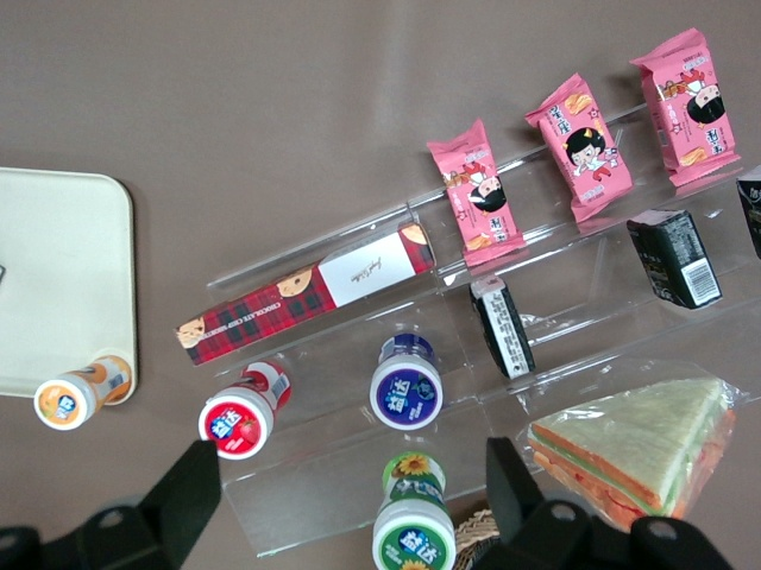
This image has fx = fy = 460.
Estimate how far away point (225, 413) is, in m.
0.352
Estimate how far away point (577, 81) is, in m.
0.400
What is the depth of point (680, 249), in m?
0.337
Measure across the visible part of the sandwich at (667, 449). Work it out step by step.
Real size ≈ 12.6 cm
Opposite edges: (555, 478), (731, 434)
Size in the image = √((731 - 555)² + (478 - 434)²) = 181 px
